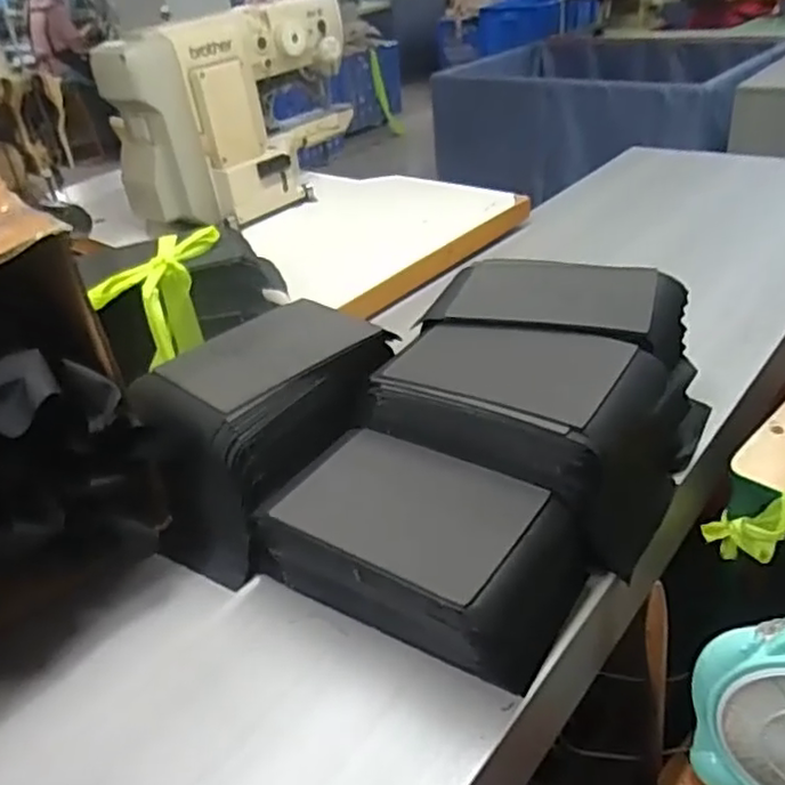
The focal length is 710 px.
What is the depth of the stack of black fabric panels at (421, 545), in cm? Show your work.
Opposite edges: (279, 490), (565, 623)
Actual span: about 30.2 cm
Span in pixels = sqrt((565 - 279)^2 + (623 - 490)^2) = 315 px
Distance = focal length * actual span / span in pixels = 710 * 30.2 / 315 = 68.1 cm
